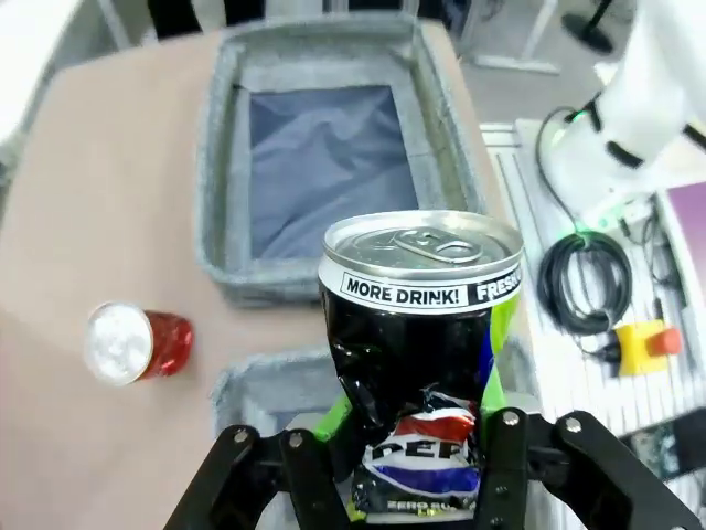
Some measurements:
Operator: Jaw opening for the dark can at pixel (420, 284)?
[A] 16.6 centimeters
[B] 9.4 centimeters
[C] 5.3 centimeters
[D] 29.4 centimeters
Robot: C
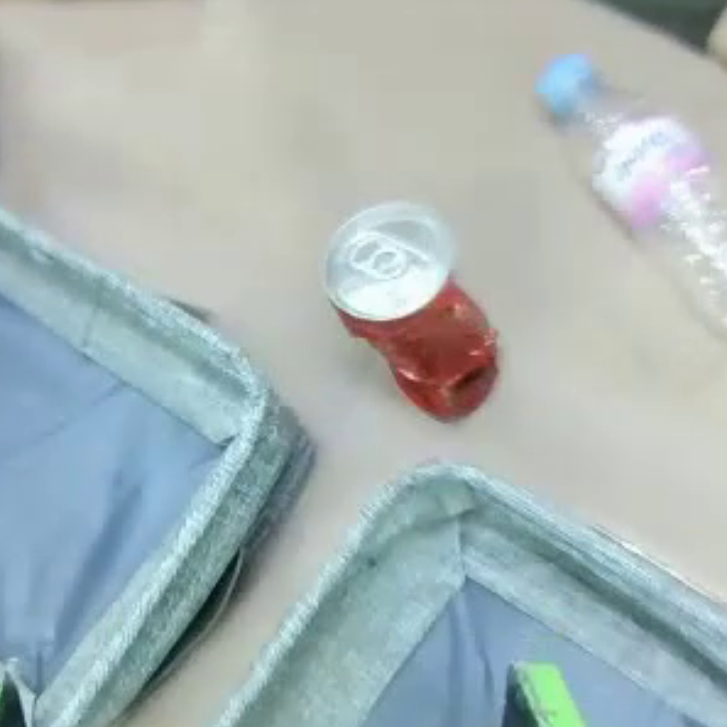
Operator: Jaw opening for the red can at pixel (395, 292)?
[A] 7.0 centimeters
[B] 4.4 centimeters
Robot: B
